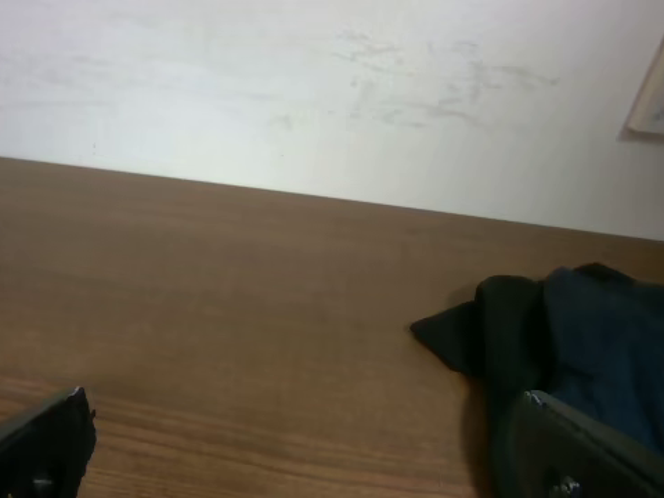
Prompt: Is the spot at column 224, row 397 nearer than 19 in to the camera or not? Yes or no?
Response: yes

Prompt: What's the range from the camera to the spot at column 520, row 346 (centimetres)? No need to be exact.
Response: 33 cm

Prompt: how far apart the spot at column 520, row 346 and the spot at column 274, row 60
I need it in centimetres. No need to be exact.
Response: 42 cm

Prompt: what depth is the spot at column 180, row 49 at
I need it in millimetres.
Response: 536 mm

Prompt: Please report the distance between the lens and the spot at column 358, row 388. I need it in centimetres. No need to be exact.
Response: 33 cm

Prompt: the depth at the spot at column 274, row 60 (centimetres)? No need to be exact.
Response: 54 cm

